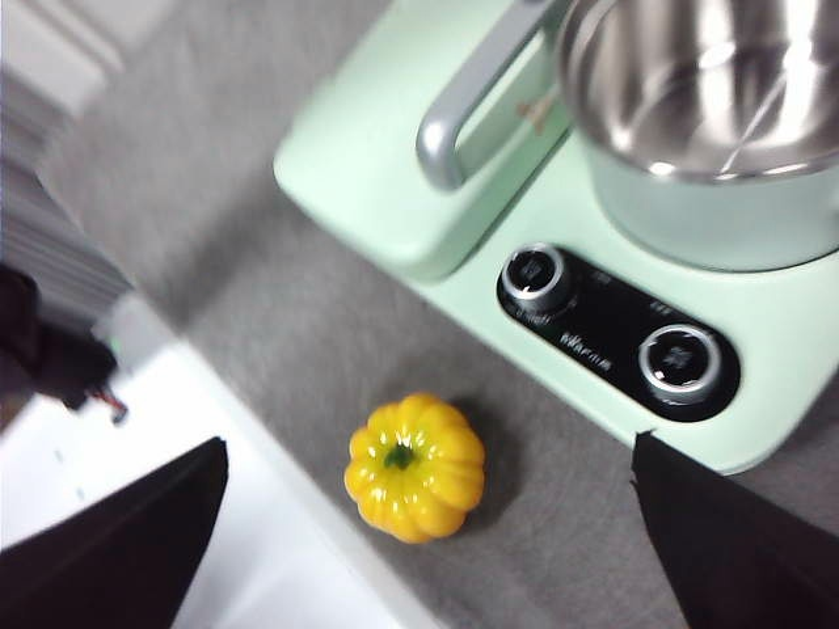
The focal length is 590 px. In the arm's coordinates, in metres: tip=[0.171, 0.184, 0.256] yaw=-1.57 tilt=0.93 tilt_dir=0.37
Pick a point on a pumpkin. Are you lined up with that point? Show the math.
Pumpkin: pixel (417, 468)
Spot straight below the gripper: (623, 556)
Offset right in the picture ≈ -0.092 m
Offset up in the picture ≈ 0.041 m
Picture right, in the arm's axes = (cos(yaw), sin(yaw)) = (cos(-1.57), sin(-1.57)) = (0.001, -1.000)
Picture up, in the arm's axes = (-sin(yaw), cos(yaw)) = (1.000, 0.001)
Move = offset right × picture right + offset up × picture up = -0.092 × (0.001, -1.000) + 0.041 × (1.000, 0.001) = (0.041, 0.092) m
New position = tip + move = (0.171, 0.184) + (0.041, 0.092) = (0.212, 0.276) m
Distance to move = √(0.041² + 0.092²) = 0.101 m
Lined up (within 0.02 m)? 0.101 ≥ 0.02, so no
